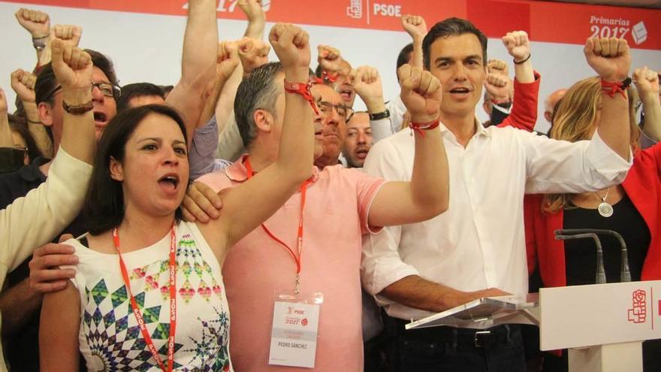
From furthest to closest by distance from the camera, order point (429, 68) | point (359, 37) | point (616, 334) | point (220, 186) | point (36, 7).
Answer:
point (359, 37) > point (36, 7) > point (429, 68) > point (220, 186) > point (616, 334)

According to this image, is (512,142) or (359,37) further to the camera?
(359,37)

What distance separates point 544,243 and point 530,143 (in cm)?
41

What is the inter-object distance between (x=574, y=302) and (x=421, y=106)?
0.60 meters

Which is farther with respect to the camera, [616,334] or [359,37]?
[359,37]

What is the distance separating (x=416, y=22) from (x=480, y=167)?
1166mm

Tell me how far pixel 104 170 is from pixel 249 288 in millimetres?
459

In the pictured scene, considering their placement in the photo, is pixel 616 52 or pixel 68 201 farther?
pixel 616 52

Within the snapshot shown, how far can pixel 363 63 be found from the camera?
171 inches

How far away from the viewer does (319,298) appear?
5.87 ft

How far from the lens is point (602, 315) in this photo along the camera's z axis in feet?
5.08

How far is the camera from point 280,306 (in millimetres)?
1767

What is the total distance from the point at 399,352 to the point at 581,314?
0.68 metres

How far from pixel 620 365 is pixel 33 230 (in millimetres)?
1380

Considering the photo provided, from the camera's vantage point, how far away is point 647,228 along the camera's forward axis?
2385mm

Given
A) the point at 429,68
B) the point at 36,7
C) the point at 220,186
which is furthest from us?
the point at 36,7

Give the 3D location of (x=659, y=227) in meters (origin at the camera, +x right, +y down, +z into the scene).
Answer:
(1.11, 0.14, 2.39)

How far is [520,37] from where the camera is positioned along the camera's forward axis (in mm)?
2760

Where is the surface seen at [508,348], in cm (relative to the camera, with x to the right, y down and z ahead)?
(51, 46, 203)

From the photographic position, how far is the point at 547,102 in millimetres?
4641

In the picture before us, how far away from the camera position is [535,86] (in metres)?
2.66

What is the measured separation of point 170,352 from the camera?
4.91 ft

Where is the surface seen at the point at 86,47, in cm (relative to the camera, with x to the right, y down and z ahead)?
(-129, -73, 376)
